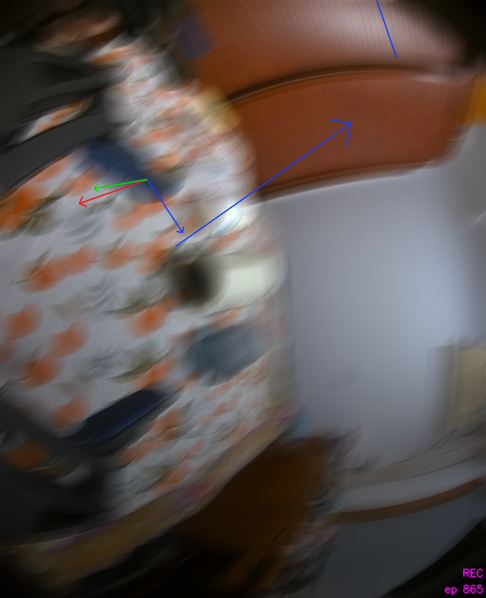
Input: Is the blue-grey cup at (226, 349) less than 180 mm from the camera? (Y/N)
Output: N
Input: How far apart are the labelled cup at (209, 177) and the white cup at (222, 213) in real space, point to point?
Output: 58 mm
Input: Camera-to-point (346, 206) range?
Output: 2051 mm
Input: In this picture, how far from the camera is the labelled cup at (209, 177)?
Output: 294 mm
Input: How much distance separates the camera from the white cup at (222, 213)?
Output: 303 mm
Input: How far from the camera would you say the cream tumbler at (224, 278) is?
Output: 256 mm
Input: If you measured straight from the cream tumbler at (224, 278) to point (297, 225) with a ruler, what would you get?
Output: 2238 mm
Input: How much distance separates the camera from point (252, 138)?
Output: 923 mm
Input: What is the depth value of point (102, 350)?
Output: 177 mm
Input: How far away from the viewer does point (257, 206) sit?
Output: 2508 mm
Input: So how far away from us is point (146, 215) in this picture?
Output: 245 mm
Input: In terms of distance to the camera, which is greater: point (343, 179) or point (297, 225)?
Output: point (297, 225)
